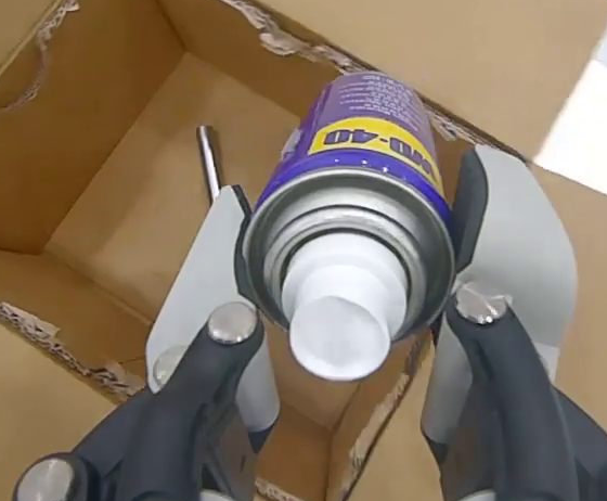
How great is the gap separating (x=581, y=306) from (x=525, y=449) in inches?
9.52

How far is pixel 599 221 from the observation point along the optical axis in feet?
0.924

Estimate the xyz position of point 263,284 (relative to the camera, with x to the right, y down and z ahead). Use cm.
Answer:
(-0.7, 0.7, 10.1)

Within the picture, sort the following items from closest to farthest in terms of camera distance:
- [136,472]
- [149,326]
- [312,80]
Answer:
[136,472] → [312,80] → [149,326]

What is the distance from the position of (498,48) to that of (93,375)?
0.975 ft

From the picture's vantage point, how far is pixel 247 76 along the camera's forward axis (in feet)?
1.434

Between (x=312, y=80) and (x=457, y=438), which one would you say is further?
(x=312, y=80)

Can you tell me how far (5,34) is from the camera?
31.9 centimetres

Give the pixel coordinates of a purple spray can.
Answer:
[366, 137]

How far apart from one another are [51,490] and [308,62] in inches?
11.73

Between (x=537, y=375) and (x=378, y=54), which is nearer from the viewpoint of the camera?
(x=537, y=375)

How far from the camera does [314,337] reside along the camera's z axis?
0.087m

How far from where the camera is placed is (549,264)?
9.0 cm

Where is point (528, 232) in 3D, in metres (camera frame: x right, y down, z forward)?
(0.041, -0.002, 0.094)

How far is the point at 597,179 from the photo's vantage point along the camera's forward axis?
1.459ft

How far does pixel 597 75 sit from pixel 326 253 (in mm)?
484

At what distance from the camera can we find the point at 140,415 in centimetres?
8.4

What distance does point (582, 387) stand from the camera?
0.888ft
